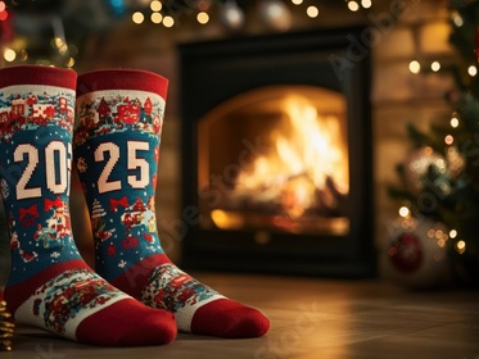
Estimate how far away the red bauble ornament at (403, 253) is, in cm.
228.1
